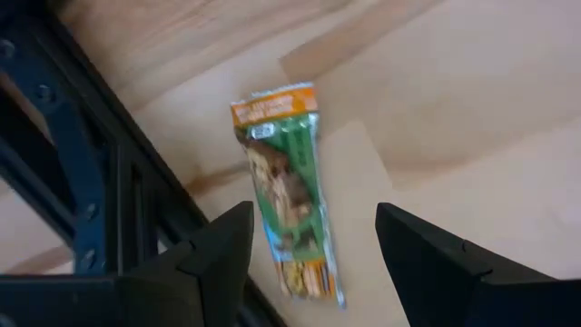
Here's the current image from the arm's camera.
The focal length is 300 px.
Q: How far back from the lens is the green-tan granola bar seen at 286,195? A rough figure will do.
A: 160 millimeters
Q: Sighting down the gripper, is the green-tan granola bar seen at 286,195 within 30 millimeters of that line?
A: yes
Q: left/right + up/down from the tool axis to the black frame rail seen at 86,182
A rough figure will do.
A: 98 millimeters to the left, then 7 millimeters up
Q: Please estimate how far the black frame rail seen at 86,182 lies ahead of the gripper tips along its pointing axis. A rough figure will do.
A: 18 millimeters
